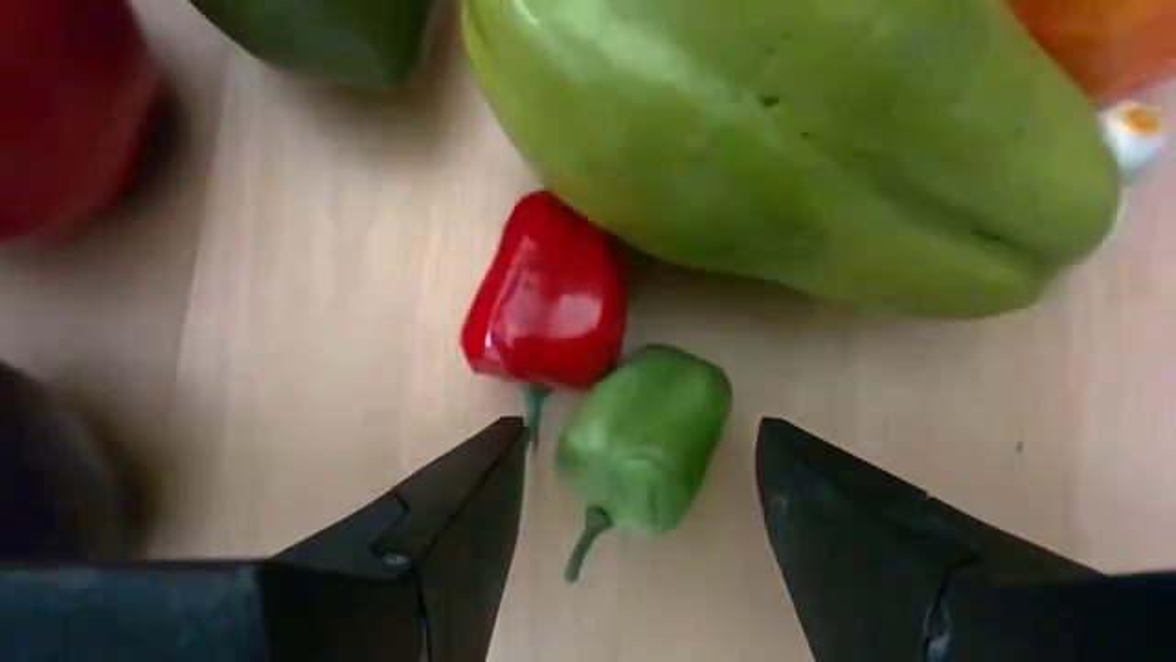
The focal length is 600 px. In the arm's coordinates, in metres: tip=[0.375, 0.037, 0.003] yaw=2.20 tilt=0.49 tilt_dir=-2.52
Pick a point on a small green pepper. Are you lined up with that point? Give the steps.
Small green pepper: at (644, 433)
Where the gripper would land: (648, 440)
Offset right in the picture ≈ -0.002 m
Offset up in the picture ≈ 0.001 m
Picture right, in the arm's axes = (cos(yaw), sin(yaw)) = (cos(2.20), sin(2.20)) = (-0.589, 0.808)
Picture up, in the arm's axes = (-sin(yaw), cos(yaw)) = (-0.808, -0.589)
Move = offset right × picture right + offset up × picture up = -0.002 × (-0.589, 0.808) + 0.001 × (-0.808, -0.589) = (0.000, -0.002) m
Goal = tip + move = (0.375, 0.037) + (0.000, -0.002) = (0.375, 0.035) m
Length of the move = √(0.000² + (-0.002)²) = 0.002 m
Lined up (within 0.02 m)? 0.002 < 0.02, so yes
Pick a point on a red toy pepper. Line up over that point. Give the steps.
Red toy pepper: at (548, 311)
Where the gripper would land: (648, 440)
Offset right in the picture ≈ -0.019 m
Offset up in the picture ≈ 0.022 m
Picture right, in the arm's axes = (cos(yaw), sin(yaw)) = (cos(2.20), sin(2.20)) = (-0.589, 0.808)
Picture up, in the arm's axes = (-sin(yaw), cos(yaw)) = (-0.808, -0.589)
Move = offset right × picture right + offset up × picture up = -0.019 × (-0.589, 0.808) + 0.022 × (-0.808, -0.589) = (-0.007, -0.028) m
Goal = tip + move = (0.375, 0.037) + (-0.007, -0.028) = (0.368, 0.009) m
Length of the move = √((-0.007)² + (-0.028)²) = 0.029 m
Lined up before moving (within 0.02 m)? 0.029 ≥ 0.02, so no
